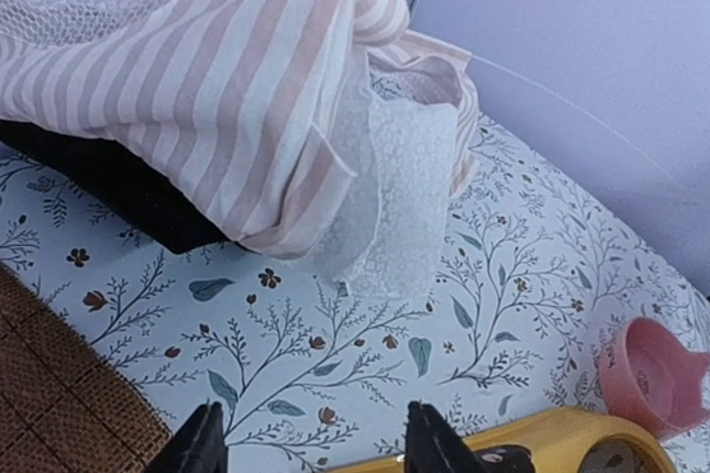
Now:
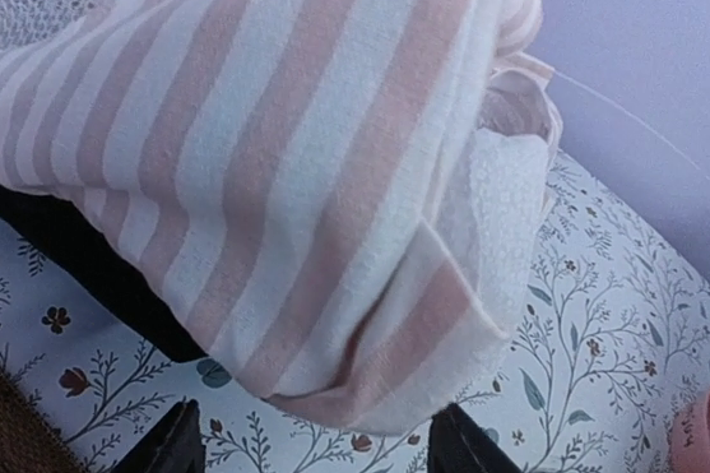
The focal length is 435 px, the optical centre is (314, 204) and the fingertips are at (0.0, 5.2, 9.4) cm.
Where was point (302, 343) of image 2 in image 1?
[258, 199]
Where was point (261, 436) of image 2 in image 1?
[239, 336]
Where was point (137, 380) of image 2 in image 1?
[143, 297]
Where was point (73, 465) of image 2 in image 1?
[96, 358]
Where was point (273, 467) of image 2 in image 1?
[248, 358]
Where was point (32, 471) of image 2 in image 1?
[64, 362]
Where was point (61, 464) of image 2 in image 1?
[87, 357]
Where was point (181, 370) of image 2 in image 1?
[177, 289]
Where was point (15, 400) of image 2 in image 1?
[49, 315]
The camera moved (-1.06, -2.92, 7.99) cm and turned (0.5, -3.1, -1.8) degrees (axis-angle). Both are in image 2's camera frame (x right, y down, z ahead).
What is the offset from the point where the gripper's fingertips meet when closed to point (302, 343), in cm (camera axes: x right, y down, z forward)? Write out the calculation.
Same point in image 1: (258, 199)
Lens distortion: small
With the camera's turn undone = (258, 199) rotated by (-0.5, 3.1, 1.8) degrees = (282, 201)
Parallax in y = 201 - 343 = -142 px
Pixels from centre = 201 - 204 = -3 px
Depth = (focal length * move down - pixels from centre * move ahead) / parallax = (435 * (-2.92) - (-3) * 7.99) / (-142) = (-1270.2 - (-23.97)) / (-142) = -1246.23 / (-142) = 8.8 cm
Right of the camera = (x - centre x) * depth / focal length = (302 - 314) * 8.8 / 435 = -0.2 cm
Down from the camera = (y - centre y) * depth / focal length = (343 - 204) * 8.8 / 435 = 2.8 cm
From the fingertips = (right, down, depth) - fingertips = (-0.2, 2.8, 8.8) - (0.0, 5.2, 9.4) = (-0.2, -2.4, -0.6) cm
If I closed now, would that point be between the fingertips? no
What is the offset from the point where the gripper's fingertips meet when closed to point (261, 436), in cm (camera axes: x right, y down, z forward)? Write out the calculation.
Same point in image 1: (239, 336)
Lens distortion: too large to triangulate
Estimated depth: about 19.7 cm
Right of the camera: about -2.6 cm
Down from the camera: about 11.7 cm
From the fingertips = (right, down, depth) - fingertips = (-2.6, 11.7, 19.7) - (0.0, 5.2, 9.4) = (-2.6, 6.5, 10.3) cm
If I closed now, would that point be between the fingertips? no
